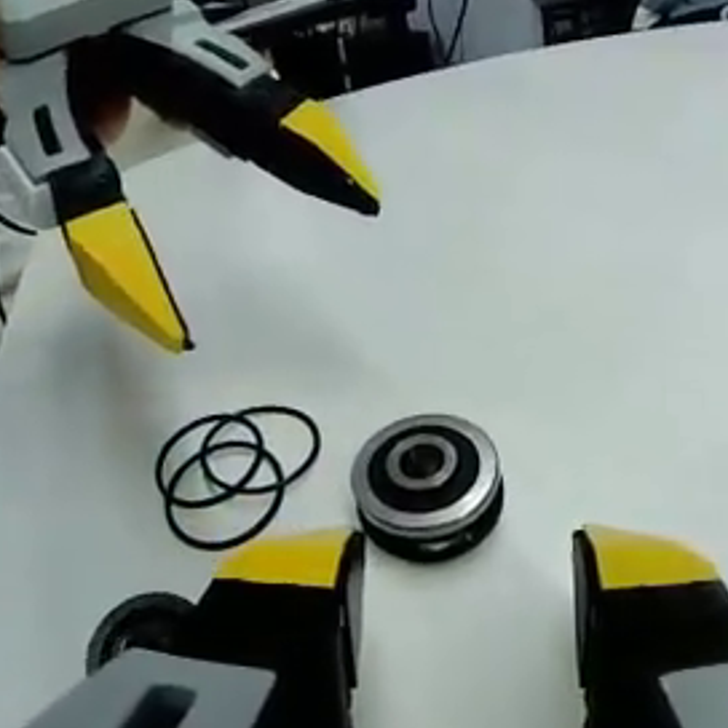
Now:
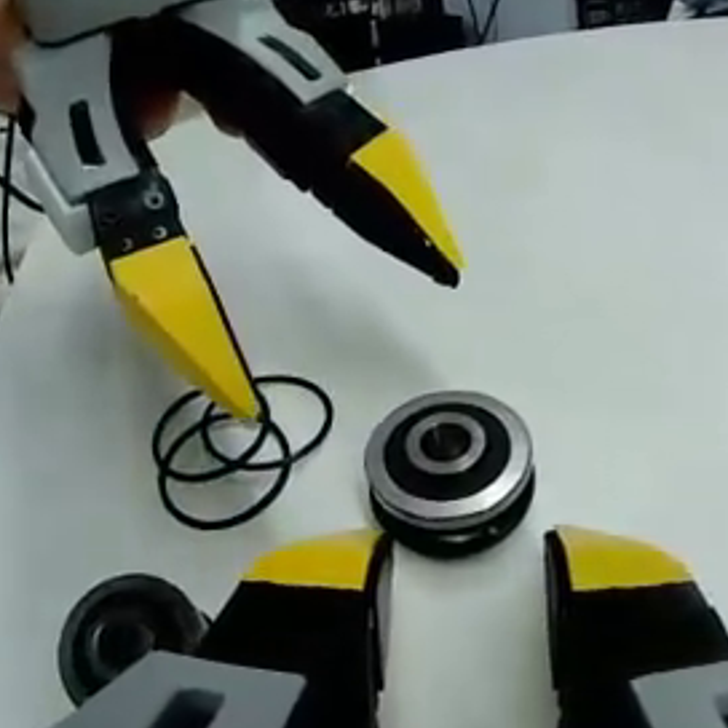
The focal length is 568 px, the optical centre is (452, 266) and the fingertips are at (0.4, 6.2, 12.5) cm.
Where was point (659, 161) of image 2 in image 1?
[619, 178]
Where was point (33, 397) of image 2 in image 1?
[39, 430]
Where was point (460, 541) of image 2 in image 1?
[439, 548]
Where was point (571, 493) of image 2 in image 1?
[538, 501]
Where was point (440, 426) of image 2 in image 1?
[416, 447]
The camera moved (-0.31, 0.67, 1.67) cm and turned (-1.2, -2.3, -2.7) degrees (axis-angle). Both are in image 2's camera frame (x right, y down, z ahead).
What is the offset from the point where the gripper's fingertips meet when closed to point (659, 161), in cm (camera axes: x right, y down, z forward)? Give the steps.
Match in image 1: (619, 178)
Lens distortion: too large to triangulate
Depth ≈ 31.1 cm
Right of the camera ≈ 12.0 cm
Down from the camera ≈ -6.1 cm
From the fingertips = (right, down, depth) − fingertips = (12.0, -6.1, 31.1) − (0.4, 6.2, 12.5) = (11.6, -12.3, 18.6) cm
Between the fingers? no
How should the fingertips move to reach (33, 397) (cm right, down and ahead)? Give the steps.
Match in image 1: (39, 430)
Lens distortion: too large to triangulate
Depth ≈ 18.7 cm
Right of the camera ≈ -17.7 cm
Down from the camera ≈ 5.5 cm
From the fingertips = (right, down, depth) − fingertips = (-17.7, 5.5, 18.7) − (0.4, 6.2, 12.5) = (-18.1, -0.7, 6.2) cm
Between the fingers? no
